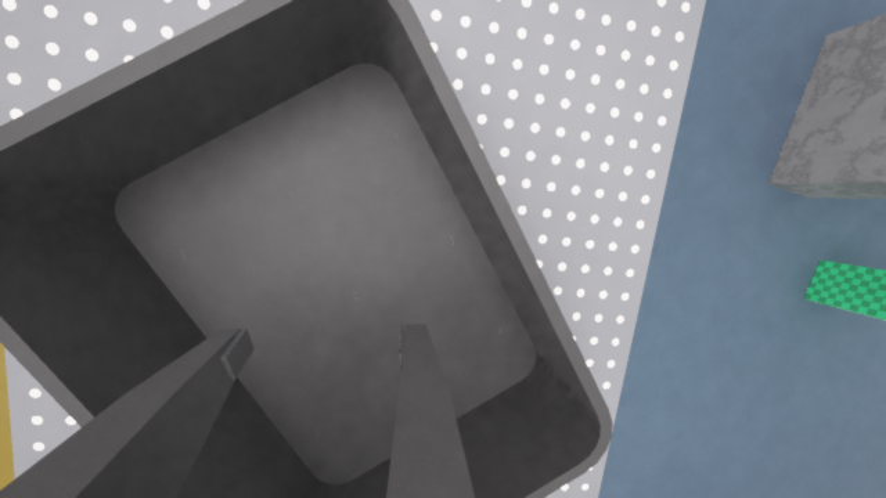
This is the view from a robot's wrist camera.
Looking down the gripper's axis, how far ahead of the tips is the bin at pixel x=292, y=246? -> roughly 3.5 inches
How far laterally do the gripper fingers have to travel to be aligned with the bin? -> left: 1.9 inches
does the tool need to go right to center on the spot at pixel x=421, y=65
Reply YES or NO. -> YES
